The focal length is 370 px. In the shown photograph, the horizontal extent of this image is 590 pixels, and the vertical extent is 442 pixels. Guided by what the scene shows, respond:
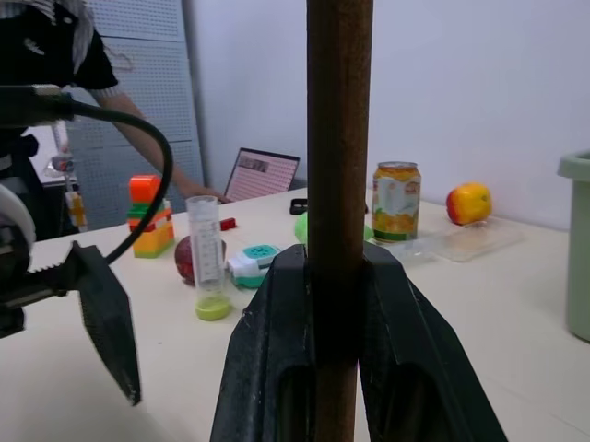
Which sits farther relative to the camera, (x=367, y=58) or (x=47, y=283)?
(x=47, y=283)

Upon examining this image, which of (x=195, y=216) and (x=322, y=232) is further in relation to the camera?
(x=195, y=216)

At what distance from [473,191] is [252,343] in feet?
2.128

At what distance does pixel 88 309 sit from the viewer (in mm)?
149

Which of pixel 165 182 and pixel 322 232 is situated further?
pixel 165 182

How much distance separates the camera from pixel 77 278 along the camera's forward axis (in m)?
0.159

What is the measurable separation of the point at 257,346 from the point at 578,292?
1.199 feet

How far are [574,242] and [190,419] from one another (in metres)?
0.347

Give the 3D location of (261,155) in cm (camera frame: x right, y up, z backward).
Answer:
(-9.8, 22.4, -124.1)

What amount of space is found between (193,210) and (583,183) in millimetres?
349

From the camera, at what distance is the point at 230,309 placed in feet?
1.277

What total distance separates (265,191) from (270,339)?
3.718ft

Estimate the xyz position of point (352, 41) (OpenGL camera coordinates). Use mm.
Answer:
(11, 33, -66)

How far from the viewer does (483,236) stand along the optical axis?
562 millimetres

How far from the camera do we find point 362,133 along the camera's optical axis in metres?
0.072

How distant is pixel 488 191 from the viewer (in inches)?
24.86

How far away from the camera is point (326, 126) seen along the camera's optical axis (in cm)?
7.1

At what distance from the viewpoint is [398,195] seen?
53.2 centimetres

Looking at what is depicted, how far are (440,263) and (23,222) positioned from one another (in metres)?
0.447

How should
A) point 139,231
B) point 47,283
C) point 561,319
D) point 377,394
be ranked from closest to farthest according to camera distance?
point 377,394
point 47,283
point 139,231
point 561,319

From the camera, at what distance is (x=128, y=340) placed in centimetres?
13.1

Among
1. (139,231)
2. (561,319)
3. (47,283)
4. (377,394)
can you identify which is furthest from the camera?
(561,319)

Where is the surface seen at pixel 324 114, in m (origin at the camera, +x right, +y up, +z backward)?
(0.007, 0.021, -0.070)
